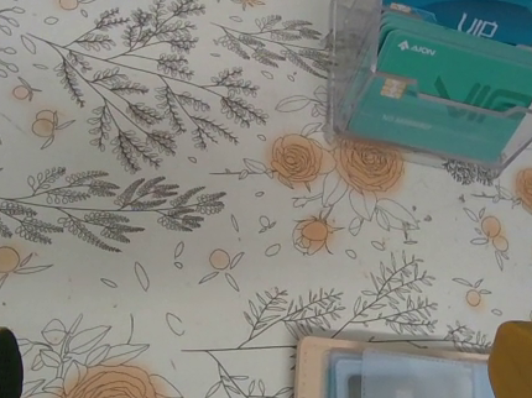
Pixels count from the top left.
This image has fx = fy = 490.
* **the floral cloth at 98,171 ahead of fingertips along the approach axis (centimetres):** 12.8
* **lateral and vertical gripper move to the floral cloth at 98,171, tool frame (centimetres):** 6.9 to the left, then 2.4 down
